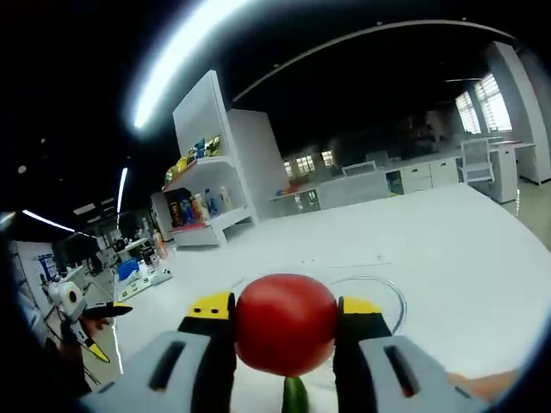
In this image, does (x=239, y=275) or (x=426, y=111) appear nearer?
(x=239, y=275)

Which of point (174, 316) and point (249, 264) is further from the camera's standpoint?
point (249, 264)

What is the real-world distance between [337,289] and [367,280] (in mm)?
55

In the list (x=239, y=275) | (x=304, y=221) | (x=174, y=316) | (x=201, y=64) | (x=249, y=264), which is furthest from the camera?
(x=201, y=64)

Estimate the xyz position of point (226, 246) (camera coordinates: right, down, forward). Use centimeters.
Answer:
(-33.2, 22.7, 97.9)

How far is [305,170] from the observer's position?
13.002ft

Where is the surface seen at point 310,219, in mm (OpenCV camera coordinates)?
(138, 72, 988)

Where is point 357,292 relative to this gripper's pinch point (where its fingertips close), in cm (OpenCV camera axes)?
(11.0, 8.9, 13.4)

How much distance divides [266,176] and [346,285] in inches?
125.76

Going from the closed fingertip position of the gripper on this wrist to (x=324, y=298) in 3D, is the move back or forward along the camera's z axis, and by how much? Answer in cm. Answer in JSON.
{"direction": "back", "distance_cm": 4.0}

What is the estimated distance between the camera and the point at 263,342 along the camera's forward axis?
0.07 m

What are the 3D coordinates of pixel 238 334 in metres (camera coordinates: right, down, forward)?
(-0.025, 0.069, 0.078)

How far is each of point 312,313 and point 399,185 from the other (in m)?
2.44

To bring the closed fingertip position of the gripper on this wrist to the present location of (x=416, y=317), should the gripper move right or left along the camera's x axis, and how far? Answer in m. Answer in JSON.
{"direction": "right", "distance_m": 0.200}

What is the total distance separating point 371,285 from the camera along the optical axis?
0.26 metres

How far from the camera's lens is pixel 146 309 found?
0.43 metres

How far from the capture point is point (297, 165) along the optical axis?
4.00 m

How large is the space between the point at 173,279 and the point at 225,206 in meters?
0.67

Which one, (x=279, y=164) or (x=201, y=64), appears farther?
(x=279, y=164)

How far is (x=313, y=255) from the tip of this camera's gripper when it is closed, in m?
0.46

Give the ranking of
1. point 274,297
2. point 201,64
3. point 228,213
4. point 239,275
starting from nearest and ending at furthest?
point 274,297, point 239,275, point 228,213, point 201,64

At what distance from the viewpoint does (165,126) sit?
288.3cm

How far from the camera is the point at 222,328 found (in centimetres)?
6.3

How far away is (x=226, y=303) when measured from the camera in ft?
0.28

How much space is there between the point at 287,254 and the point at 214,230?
1.837 ft

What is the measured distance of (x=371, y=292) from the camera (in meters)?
0.25

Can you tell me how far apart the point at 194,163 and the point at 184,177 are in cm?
26.7
